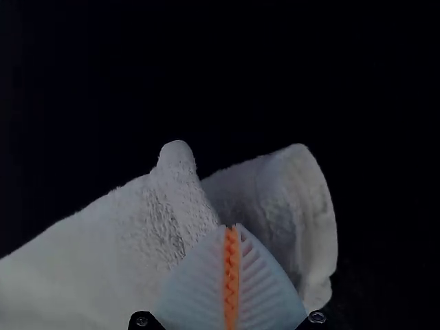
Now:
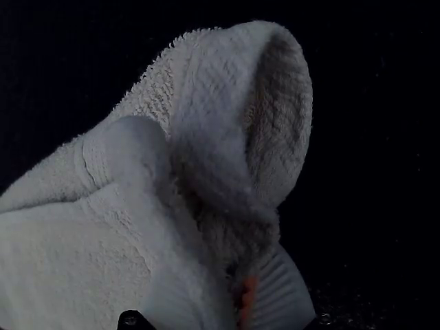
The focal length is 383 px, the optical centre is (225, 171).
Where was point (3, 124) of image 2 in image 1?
[79, 177]
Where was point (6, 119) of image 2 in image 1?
[83, 173]
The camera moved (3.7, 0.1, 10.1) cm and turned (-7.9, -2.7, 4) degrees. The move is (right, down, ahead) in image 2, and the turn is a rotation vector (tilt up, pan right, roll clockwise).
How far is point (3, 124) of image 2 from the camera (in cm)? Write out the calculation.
Same point in image 1: (79, 177)
Lens distortion: too large to triangulate
Depth by eye: about 21.2 cm
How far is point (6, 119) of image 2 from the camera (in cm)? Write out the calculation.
Same point in image 1: (83, 173)
Lens distortion: too large to triangulate
Depth by eye: about 20.9 cm
